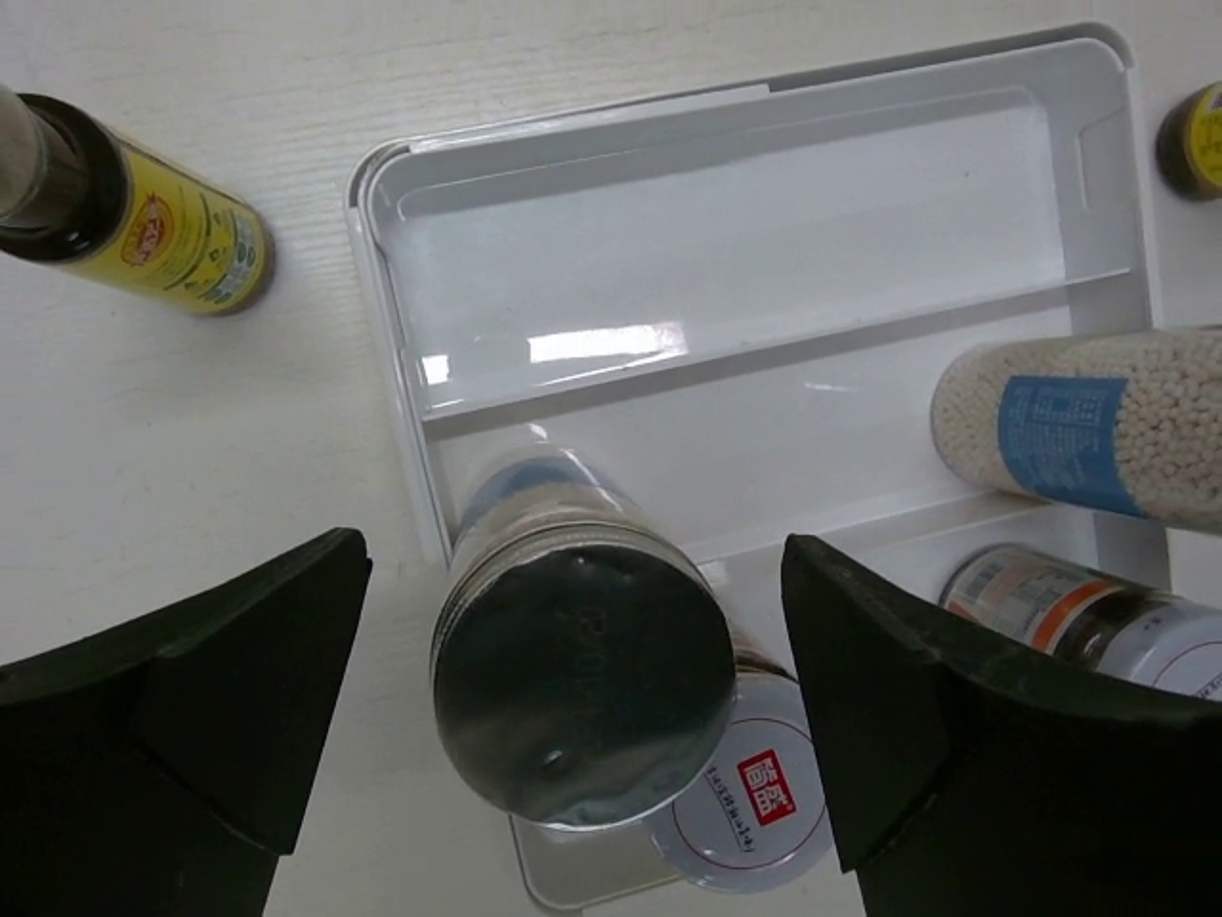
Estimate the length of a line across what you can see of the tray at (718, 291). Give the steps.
True size ≈ 27.1 cm
Opposite edges: (398, 432), (1158, 305)
Size in the image = sqrt((1158 - 398)^2 + (432 - 305)^2) = 771 px
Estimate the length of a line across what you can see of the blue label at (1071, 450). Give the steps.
True size ≈ 3.9 cm
Opposite edges: (1071, 379), (1071, 501)
Size in the image = 501 - 379 = 122 px
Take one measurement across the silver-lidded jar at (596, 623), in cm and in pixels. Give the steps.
True size ≈ 5.7 cm
Opposite edges: (453, 762), (674, 548)
Size in the image = sqrt((674 - 453)^2 + (762 - 548)^2) = 308 px
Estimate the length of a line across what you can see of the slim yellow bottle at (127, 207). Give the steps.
True size ≈ 3.4 cm
Opposite edges: (104, 282), (146, 149)
Size in the image = sqrt((146 - 104)^2 + (282 - 149)^2) = 139 px
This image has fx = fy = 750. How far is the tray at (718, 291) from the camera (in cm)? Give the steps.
Depth = focal length * true size / size in the image = 750 * 27.1 / 771 = 26.4 cm
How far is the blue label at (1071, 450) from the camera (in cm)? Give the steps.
Depth = focal length * true size / size in the image = 750 * 3.9 / 122 = 24.0 cm
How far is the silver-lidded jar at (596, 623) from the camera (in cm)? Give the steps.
Depth = focal length * true size / size in the image = 750 * 5.7 / 308 = 13.9 cm
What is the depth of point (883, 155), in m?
0.286
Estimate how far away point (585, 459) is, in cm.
28.4
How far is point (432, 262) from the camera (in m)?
0.268
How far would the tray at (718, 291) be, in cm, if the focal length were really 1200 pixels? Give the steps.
Depth = focal length * true size / size in the image = 1200 * 27.1 / 771 = 42.2 cm
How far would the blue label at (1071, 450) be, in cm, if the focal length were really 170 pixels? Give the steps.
Depth = focal length * true size / size in the image = 170 * 3.9 / 122 = 5.4 cm
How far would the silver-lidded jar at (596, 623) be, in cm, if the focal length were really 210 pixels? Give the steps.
Depth = focal length * true size / size in the image = 210 * 5.7 / 308 = 3.9 cm
